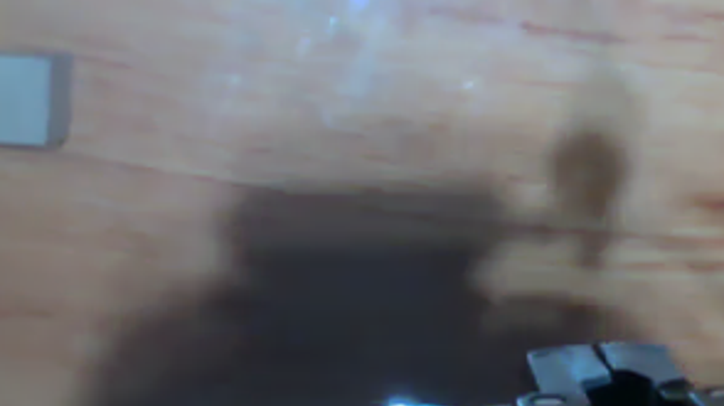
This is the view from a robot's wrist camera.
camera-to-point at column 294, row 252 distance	426mm
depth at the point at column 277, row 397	437mm
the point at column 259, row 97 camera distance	415mm
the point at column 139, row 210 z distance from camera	422mm
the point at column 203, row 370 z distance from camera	434mm
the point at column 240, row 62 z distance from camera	413mm
